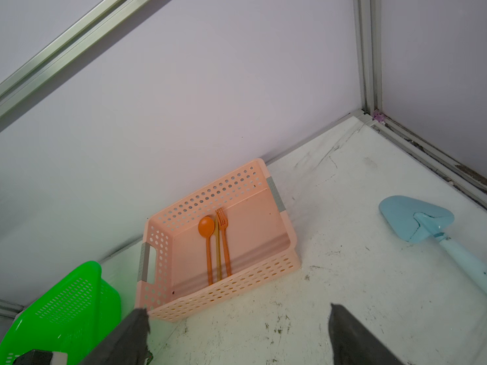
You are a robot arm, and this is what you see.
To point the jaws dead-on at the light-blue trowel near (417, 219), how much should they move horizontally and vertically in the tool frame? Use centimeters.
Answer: The gripper should go 25.9 centimeters to the right and 8.5 centimeters down.
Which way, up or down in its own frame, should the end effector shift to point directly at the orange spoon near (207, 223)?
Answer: In the gripper's frame, the vertical direction toward the orange spoon near (207, 223) is down.
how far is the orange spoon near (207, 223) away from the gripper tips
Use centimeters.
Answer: My estimate: 40.9 centimeters.
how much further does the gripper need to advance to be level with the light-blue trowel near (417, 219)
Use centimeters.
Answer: Roughly 19.4 centimeters ahead of the tips.
